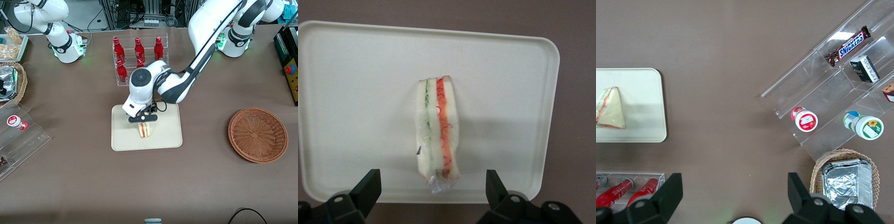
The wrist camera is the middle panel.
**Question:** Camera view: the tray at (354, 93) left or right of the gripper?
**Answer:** left

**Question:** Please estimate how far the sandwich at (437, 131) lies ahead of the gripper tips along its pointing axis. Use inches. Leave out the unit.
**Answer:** 2.9

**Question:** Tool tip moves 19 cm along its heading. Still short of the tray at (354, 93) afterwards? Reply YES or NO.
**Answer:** NO

